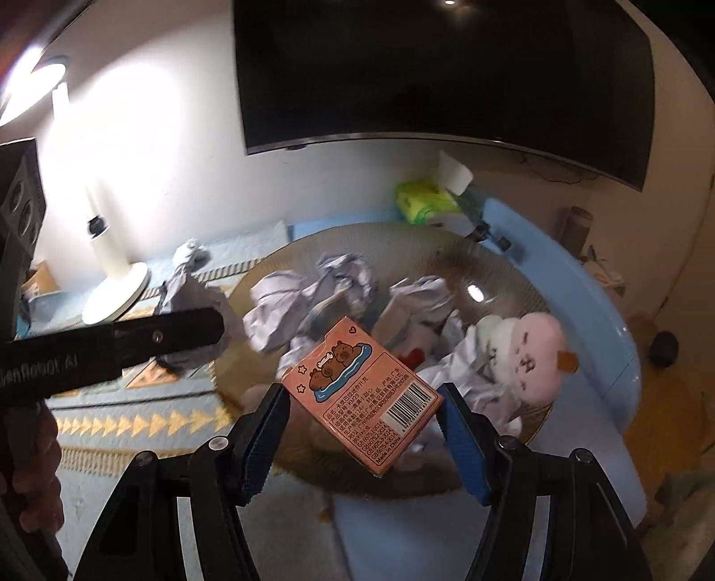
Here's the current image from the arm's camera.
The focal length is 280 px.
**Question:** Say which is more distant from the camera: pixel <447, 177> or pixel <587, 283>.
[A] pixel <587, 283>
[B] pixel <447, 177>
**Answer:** [B] pixel <447, 177>

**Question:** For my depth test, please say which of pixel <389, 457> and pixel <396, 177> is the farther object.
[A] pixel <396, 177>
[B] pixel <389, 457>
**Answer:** [A] pixel <396, 177>

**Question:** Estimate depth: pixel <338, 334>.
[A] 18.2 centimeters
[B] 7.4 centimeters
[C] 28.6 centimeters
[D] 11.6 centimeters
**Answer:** [D] 11.6 centimeters

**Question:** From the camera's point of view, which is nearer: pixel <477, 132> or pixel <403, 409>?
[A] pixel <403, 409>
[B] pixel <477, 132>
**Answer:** [A] pixel <403, 409>

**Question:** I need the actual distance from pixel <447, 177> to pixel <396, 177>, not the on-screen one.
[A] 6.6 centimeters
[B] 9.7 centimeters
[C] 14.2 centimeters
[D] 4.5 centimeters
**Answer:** [B] 9.7 centimeters

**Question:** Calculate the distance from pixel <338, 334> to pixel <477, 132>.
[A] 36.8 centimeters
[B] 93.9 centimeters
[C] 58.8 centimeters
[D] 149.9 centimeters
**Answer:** [A] 36.8 centimeters

